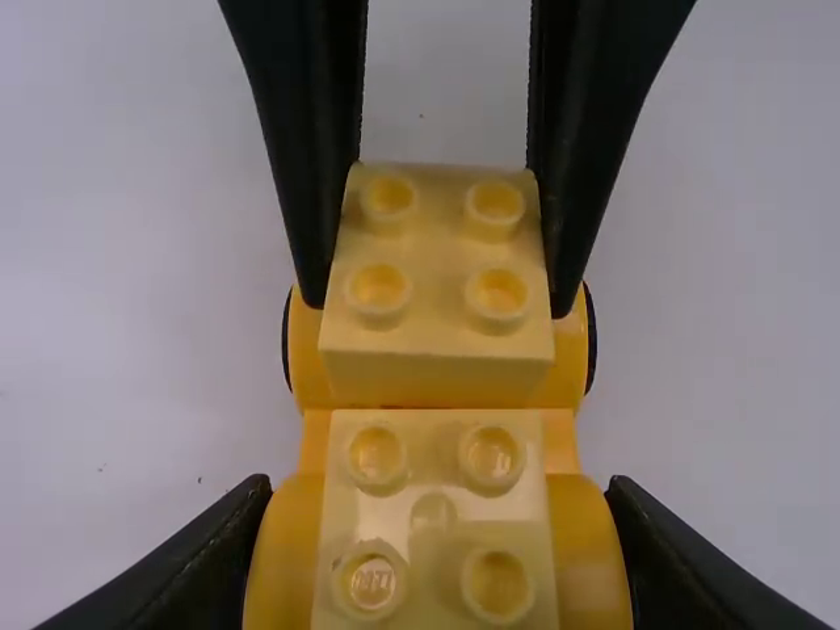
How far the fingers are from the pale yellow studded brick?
Around 24 mm to the pale yellow studded brick.
